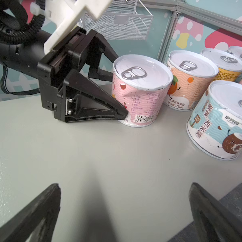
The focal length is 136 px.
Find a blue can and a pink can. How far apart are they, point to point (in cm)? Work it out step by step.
Blue can: at (231, 119), depth ~ 13.9 cm
Pink can: at (140, 89), depth ~ 15.2 cm
Gap in the image plane ~ 9.7 cm
Depth gap = 15.2 - 13.9 = 1.3 cm
Total distance = sqrt(gap in the image plane**2 + depth gap**2) = sqrt(9.7**2 + 1.3**2) = 9.8 cm
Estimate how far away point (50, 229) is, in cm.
8.3
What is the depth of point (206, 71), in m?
0.196
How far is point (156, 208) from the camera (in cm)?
12.6
